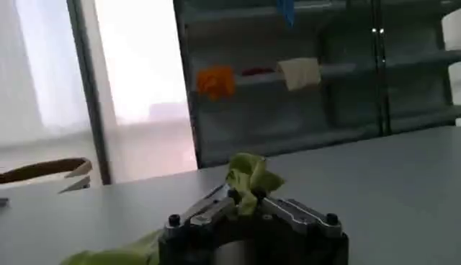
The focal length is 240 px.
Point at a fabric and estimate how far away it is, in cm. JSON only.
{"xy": [300, 69], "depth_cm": 122.1}
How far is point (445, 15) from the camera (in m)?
1.650
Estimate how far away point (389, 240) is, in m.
0.233
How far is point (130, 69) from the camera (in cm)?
166.7
